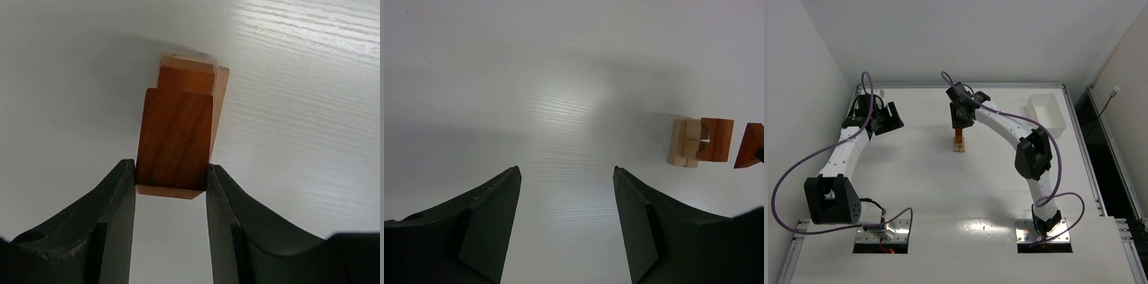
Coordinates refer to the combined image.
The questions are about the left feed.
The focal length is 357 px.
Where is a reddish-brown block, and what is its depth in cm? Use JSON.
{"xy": [173, 142], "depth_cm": 14.9}
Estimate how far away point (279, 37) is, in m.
0.249
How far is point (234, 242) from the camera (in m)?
0.075
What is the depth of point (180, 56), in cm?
25.3
